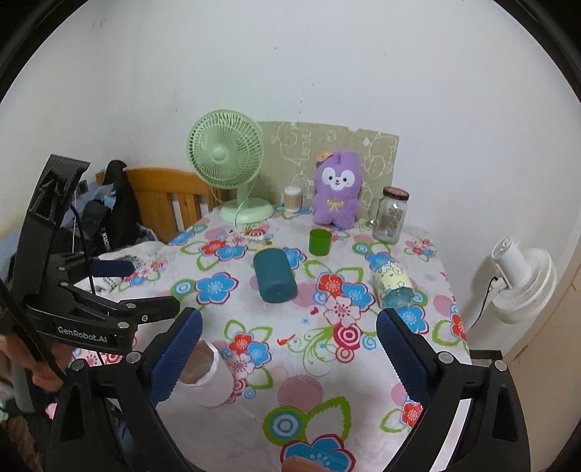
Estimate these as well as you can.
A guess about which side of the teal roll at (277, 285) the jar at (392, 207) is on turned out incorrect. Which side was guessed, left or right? Left.
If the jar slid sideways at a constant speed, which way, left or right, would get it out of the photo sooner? Right.
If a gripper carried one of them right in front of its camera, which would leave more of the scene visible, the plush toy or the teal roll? The teal roll.
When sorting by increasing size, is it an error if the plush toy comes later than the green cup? No.
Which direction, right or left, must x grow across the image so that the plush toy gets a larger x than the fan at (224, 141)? Right.
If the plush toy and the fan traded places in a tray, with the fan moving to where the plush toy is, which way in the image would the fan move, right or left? Right.
